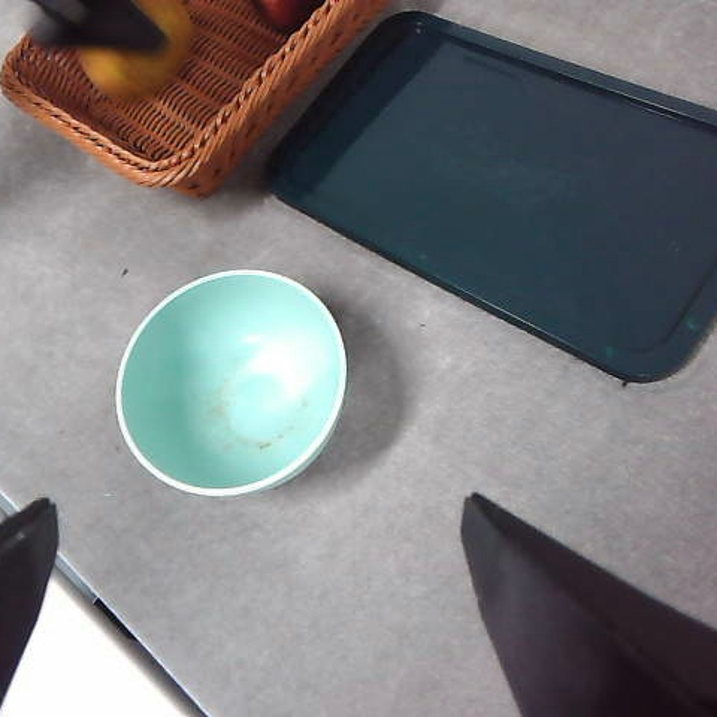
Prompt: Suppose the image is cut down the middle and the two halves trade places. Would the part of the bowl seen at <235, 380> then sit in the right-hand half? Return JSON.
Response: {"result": "yes"}

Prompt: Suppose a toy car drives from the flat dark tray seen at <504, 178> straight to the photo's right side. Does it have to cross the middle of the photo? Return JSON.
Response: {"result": "no"}

